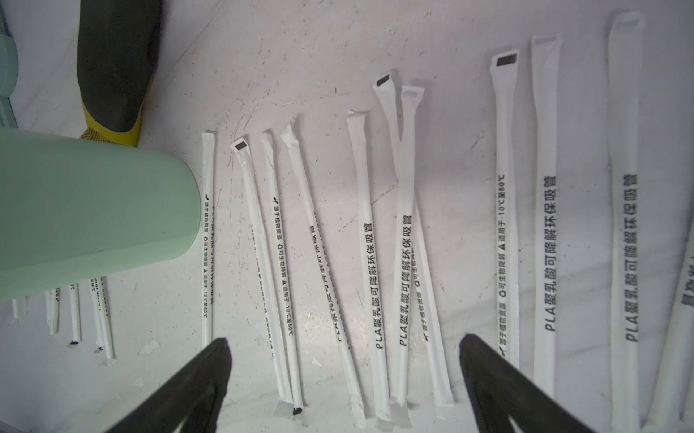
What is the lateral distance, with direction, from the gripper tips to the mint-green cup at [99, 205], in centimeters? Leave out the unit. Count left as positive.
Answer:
16.6
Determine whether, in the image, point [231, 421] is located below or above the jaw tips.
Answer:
below
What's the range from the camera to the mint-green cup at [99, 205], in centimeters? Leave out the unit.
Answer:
16.4
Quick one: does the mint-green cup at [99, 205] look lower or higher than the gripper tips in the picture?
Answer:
higher
